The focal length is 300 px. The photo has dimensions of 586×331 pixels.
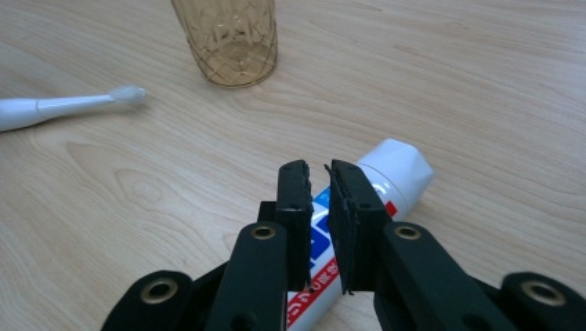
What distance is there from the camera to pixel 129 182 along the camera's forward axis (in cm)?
20.5

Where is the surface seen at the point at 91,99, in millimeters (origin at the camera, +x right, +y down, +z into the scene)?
(-160, -52, 237)

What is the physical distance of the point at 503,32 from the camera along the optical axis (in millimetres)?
274

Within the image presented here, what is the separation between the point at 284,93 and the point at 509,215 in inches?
6.90

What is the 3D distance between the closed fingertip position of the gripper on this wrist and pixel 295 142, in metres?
0.106

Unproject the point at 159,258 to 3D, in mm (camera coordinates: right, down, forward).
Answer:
(-76, 54, 172)

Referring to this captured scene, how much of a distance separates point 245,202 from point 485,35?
265mm

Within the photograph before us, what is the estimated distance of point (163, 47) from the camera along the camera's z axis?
298 millimetres

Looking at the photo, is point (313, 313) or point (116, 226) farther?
point (116, 226)

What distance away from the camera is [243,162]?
0.208 meters

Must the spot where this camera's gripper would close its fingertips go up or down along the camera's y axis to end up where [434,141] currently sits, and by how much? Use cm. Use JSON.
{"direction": "up", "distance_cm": 2.3}

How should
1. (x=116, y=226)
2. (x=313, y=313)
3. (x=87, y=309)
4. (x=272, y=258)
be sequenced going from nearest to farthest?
(x=272, y=258) < (x=313, y=313) < (x=87, y=309) < (x=116, y=226)

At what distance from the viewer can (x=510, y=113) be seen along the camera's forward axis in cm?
21.7

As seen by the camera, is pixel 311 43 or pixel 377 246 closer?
pixel 377 246

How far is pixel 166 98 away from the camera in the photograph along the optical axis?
0.829 ft

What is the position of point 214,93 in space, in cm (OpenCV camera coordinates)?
(-6.5, -6.1, 25.2)

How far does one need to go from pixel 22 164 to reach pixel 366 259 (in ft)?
0.861

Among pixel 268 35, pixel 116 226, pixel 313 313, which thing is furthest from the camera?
pixel 268 35

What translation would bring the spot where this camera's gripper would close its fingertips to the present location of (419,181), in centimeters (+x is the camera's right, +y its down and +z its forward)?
(5.6, 0.2, 4.0)

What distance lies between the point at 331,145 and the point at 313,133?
0.68 inches

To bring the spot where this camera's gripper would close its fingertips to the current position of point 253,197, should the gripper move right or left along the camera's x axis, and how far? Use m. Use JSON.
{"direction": "left", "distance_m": 0.033}

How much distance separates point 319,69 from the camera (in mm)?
261

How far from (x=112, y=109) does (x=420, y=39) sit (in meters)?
0.279

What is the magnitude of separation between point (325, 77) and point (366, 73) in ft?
0.115

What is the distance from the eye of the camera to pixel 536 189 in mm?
181

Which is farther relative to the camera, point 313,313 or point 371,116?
point 371,116

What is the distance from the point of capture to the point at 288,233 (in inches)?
2.99
